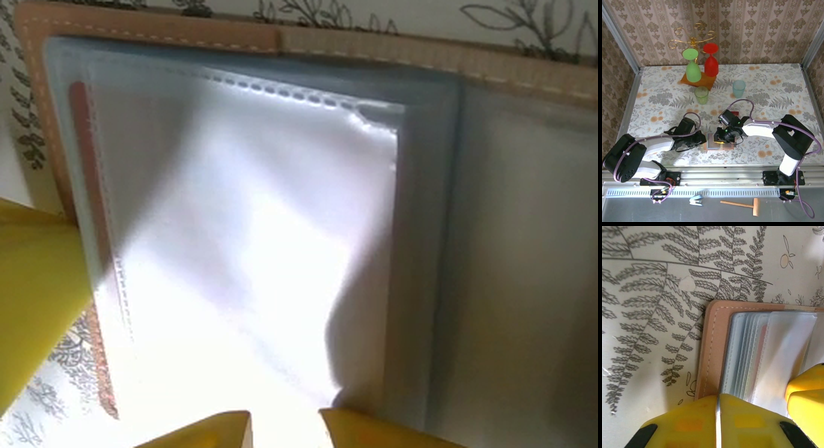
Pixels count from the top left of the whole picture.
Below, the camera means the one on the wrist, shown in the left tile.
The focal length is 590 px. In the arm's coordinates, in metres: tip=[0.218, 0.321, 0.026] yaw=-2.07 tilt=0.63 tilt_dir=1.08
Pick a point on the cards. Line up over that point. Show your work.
Cards: at (98, 253)
Spot straight below the gripper: (321, 403)
Error right in the picture ≈ -0.052 m
Error up in the picture ≈ 0.015 m
Picture right, in the arm's axes = (cos(yaw), sin(yaw)) = (cos(-2.07), sin(-2.07)) = (-0.479, -0.878)
Picture up, in the arm's axes = (-sin(yaw), cos(yaw)) = (0.878, -0.479)
Move = error right * picture right + error up * picture up = -0.052 * (-0.479, -0.878) + 0.015 * (0.878, -0.479) = (0.038, 0.038) m
Goal = tip + move = (0.218, 0.321) + (0.038, 0.038) = (0.256, 0.359) m
Distance to move = sqrt(0.038^2 + 0.038^2) = 0.054 m
Lined up already (within 0.02 m)? 0.054 >= 0.02, so no
